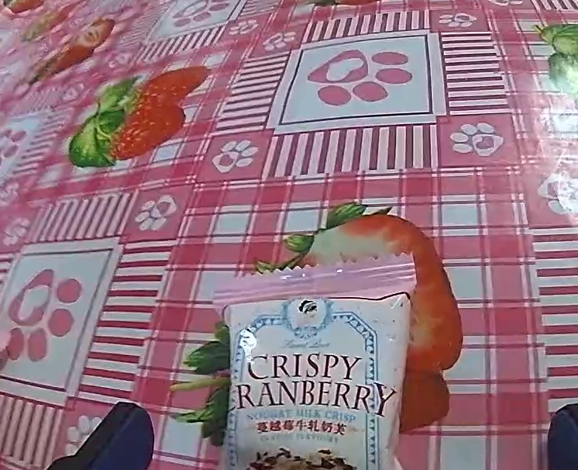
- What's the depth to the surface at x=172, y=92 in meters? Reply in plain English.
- Depth: 0.253 m.
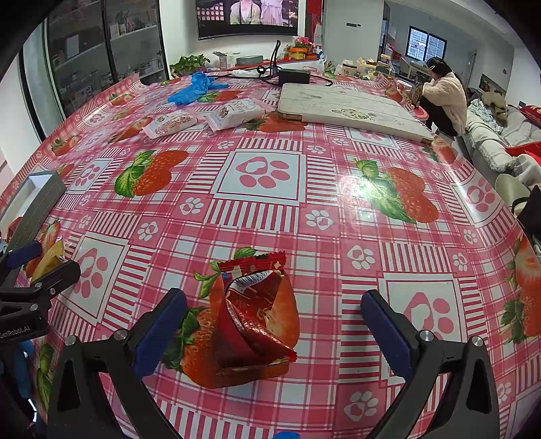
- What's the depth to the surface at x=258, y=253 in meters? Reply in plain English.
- Depth: 0.132 m.
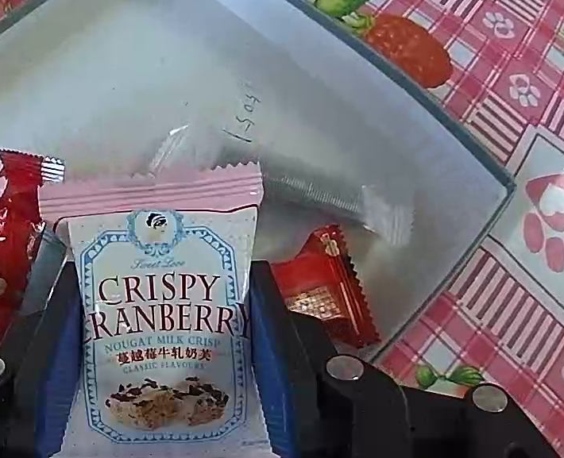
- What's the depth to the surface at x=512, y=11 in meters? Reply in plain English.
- Depth: 0.238 m.
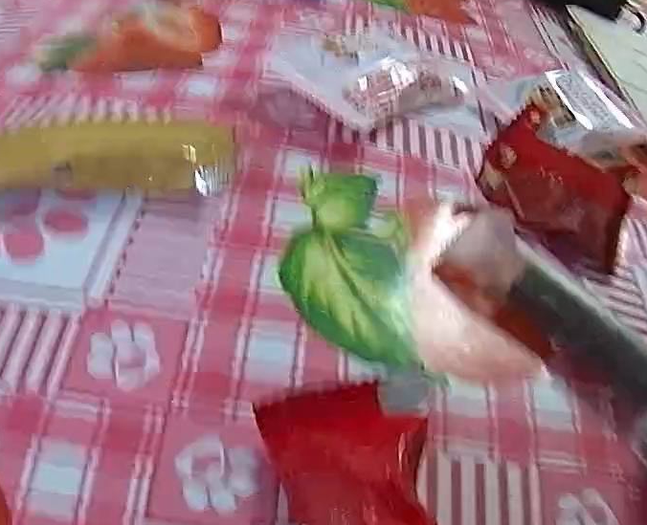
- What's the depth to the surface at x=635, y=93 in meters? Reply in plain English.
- Depth: 0.305 m.
